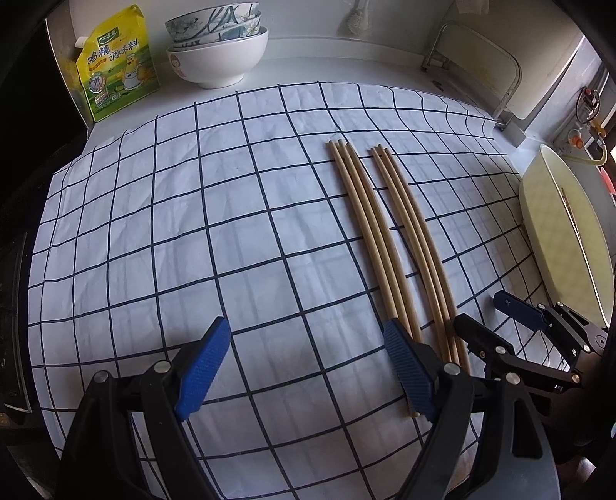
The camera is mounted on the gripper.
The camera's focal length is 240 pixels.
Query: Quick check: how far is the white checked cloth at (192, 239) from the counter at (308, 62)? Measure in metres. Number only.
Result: 0.353
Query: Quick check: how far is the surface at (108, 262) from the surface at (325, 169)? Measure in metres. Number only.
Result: 0.201
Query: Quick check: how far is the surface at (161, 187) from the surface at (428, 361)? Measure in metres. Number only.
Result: 0.222
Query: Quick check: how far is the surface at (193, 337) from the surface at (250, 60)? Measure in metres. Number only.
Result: 0.307
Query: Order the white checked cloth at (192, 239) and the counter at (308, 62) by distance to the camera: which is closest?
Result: white checked cloth
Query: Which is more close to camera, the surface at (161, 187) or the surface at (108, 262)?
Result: surface at (108, 262)
